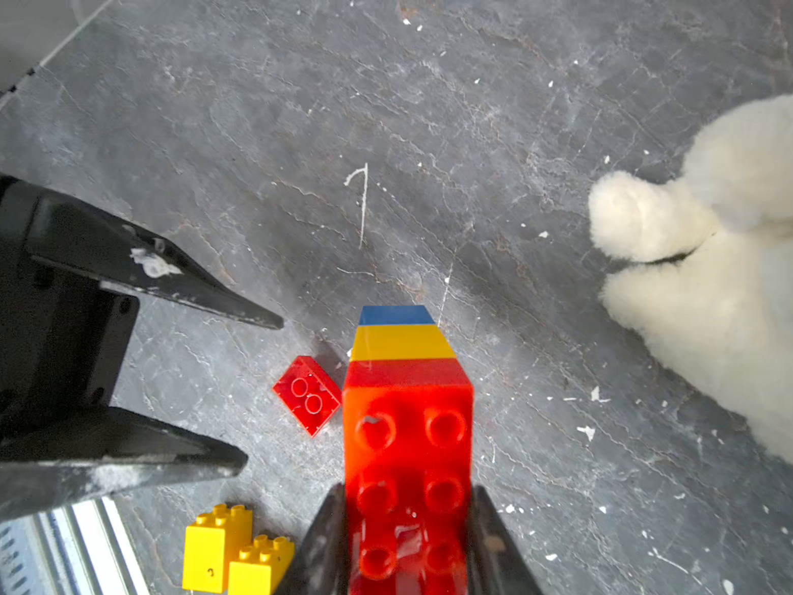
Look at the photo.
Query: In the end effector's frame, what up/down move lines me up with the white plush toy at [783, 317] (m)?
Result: 0.028 meters up
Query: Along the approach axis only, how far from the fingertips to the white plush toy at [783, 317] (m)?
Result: ~0.050 meters
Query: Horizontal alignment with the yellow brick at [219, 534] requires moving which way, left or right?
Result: Left
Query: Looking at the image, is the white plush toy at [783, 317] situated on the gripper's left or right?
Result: Right
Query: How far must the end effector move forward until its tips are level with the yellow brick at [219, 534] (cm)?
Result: ~8.5 centimeters
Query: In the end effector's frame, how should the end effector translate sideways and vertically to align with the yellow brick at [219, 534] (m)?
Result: 0.137 meters left / 0.153 meters down
